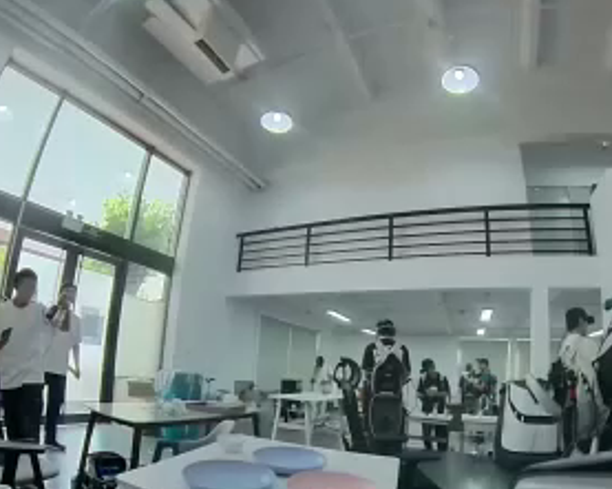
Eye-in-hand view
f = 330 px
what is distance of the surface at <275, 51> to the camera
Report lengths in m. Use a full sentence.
The camera is separated from the surface at <275, 51> by 5.32 m.
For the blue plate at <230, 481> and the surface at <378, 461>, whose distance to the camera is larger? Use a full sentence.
Of the blue plate at <230, 481> and the surface at <378, 461>, the more remote from the camera is the surface at <378, 461>.
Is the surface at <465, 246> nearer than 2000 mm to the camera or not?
No
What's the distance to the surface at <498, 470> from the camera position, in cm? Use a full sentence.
From the viewpoint of this photo, the surface at <498, 470> is 287 cm away.
